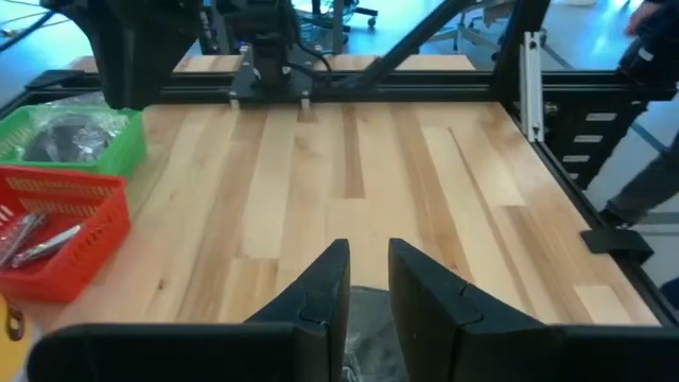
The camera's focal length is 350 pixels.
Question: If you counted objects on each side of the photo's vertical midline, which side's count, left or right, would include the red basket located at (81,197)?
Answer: left

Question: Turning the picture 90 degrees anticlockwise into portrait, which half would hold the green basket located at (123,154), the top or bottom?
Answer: bottom

